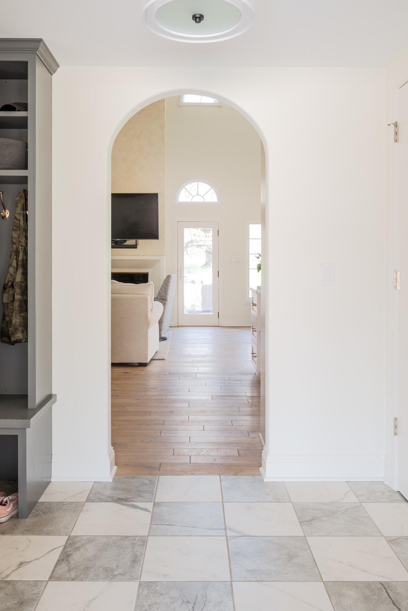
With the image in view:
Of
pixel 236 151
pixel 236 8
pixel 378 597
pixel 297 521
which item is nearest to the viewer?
pixel 236 8

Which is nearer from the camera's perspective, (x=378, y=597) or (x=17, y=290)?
(x=378, y=597)

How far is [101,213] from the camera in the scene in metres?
2.56

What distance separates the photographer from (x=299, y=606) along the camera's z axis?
171 cm

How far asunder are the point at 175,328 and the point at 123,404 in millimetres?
4415

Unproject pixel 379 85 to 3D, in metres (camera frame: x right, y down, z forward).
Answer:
(0.98, -1.22, 2.55)

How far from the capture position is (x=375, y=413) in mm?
2672

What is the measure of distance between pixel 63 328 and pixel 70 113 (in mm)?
1186

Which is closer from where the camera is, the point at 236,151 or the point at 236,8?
the point at 236,8

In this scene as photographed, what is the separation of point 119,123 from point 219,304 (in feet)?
20.9

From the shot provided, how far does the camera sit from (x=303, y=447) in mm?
2674

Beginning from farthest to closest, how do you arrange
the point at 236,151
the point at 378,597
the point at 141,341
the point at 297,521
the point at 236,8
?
the point at 236,151, the point at 141,341, the point at 297,521, the point at 378,597, the point at 236,8

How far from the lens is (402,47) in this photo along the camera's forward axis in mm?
2286

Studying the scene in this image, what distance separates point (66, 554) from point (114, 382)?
2.77 metres

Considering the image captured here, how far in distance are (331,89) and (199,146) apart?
21.0 ft

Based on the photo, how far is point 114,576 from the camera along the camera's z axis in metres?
1.87

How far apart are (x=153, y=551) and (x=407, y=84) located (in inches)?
97.6

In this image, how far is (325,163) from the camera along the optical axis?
2.58 m

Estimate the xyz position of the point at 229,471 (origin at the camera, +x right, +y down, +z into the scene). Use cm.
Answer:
(15, 95, 278)

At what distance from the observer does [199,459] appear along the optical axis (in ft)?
9.70

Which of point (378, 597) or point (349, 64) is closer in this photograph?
point (378, 597)

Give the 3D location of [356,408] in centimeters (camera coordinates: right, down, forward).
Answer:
(84, 56, 267)

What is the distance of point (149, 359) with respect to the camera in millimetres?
5628
